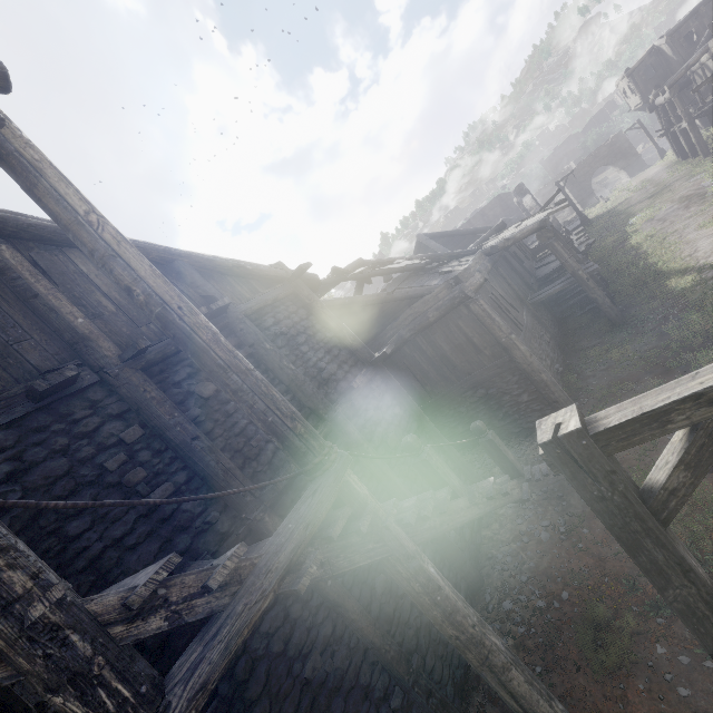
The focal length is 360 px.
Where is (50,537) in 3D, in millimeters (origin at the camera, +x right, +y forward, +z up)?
(-3264, 3805, -1932)

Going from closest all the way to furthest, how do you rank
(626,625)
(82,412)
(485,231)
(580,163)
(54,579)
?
1. (54,579)
2. (82,412)
3. (626,625)
4. (485,231)
5. (580,163)

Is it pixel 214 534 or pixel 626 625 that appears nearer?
pixel 214 534

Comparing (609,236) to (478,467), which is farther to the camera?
(609,236)

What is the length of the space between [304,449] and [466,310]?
8.27 metres

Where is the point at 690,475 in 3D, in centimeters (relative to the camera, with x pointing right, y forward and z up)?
(199, 213, -71)

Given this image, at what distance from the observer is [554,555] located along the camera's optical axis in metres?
7.19

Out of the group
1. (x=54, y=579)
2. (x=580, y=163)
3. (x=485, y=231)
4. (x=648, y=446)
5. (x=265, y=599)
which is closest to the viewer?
(x=54, y=579)

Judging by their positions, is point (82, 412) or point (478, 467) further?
point (478, 467)

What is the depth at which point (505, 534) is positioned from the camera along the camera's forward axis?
326 inches

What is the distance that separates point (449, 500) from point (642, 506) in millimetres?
2717

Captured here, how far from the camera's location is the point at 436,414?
12.5 m

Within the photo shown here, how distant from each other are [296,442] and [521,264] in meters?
18.1

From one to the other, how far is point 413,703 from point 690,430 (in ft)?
19.3

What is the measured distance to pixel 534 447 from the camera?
10.3m

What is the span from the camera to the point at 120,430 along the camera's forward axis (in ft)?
15.7

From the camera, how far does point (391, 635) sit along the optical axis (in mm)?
5652

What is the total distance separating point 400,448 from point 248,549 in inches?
169

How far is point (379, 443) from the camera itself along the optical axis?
25.7ft

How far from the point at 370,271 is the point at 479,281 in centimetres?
363

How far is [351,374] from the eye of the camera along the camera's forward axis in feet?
28.0

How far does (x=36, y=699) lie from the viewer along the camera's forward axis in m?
1.89

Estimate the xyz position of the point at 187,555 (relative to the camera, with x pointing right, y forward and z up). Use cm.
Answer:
(-215, 454, -253)
